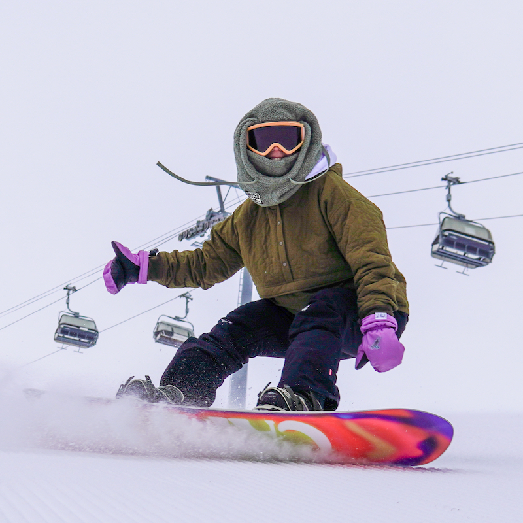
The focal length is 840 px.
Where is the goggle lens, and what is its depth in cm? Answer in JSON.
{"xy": [274, 137], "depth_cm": 293.1}
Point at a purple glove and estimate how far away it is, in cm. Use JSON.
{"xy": [380, 343], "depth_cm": 260.0}
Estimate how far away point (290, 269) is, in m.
2.91
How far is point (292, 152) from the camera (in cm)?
292.7
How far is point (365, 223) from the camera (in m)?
2.80
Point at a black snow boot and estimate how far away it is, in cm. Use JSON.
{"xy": [287, 399], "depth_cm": 245.6}
